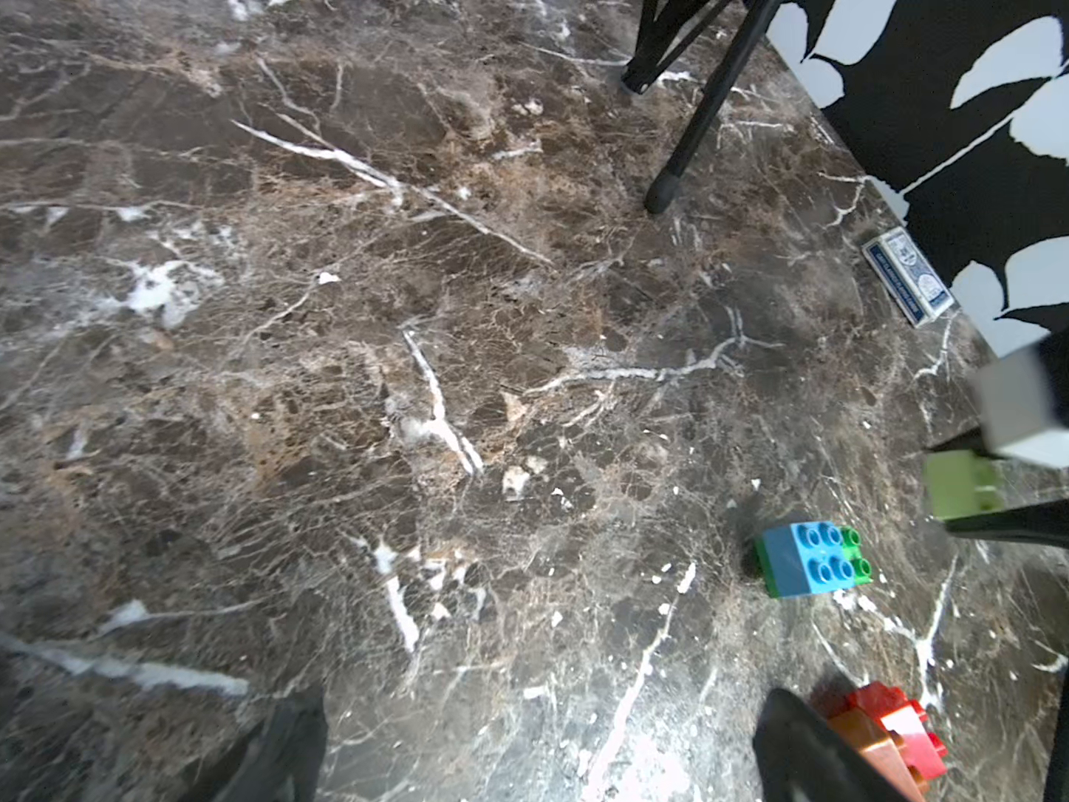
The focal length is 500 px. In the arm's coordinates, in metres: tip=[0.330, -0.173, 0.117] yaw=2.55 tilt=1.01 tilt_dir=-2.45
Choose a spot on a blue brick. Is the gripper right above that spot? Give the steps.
Blue brick: at (806, 565)
Spot straight below the gripper: (410, 709)
Offset right in the image ≈ 0.180 m
Offset up in the image ≈ 0.058 m
Image right, in the arm's axes = (cos(yaw), sin(yaw)) = (cos(2.55), sin(2.55)) = (-0.830, 0.558)
Image up, in the arm's axes = (-sin(yaw), cos(yaw)) = (-0.558, -0.830)
Move = offset right × image right + offset up × image up = 0.180 × (-0.830, 0.558) + 0.058 × (-0.558, -0.830) = (-0.182, 0.052) m
New position = tip + move = (0.330, -0.173) + (-0.182, 0.052) = (0.148, -0.121) m
Distance to move = √((-0.182)² + 0.052²) = 0.189 m
Lined up (within 0.02 m)? 0.189 ≥ 0.02, so no
